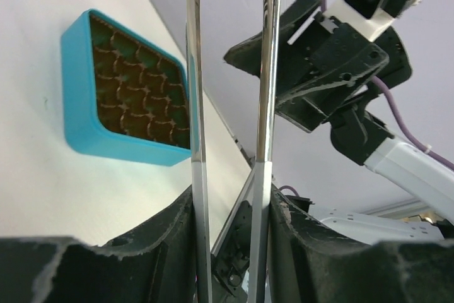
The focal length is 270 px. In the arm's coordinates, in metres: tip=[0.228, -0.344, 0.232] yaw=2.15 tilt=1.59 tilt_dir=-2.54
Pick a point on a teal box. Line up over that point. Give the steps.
Teal box: at (124, 81)
Where the gripper would land: (42, 269)
Error right in the image ≈ -0.017 m, after correcting for the viewing angle (in raw pixels, the point is right of the landing spot)
Error up in the image ≈ 0.236 m
Image right, in the arm's axes = (cos(yaw), sin(yaw)) = (cos(2.15), sin(2.15)) = (-0.547, 0.837)
Image up, in the arm's axes = (-sin(yaw), cos(yaw)) = (-0.837, -0.547)
Move = error right * image right + error up * image up = -0.017 * (-0.547, 0.837) + 0.236 * (-0.837, -0.547) = (-0.188, -0.143) m
Goal = tip + move = (0.228, -0.344) + (-0.188, -0.143) = (0.040, -0.487) m
Distance to move = sqrt((-0.188)^2 + (-0.143)^2) = 0.236 m
Already lined up (within 0.02 m)? 0.236 >= 0.02, so no
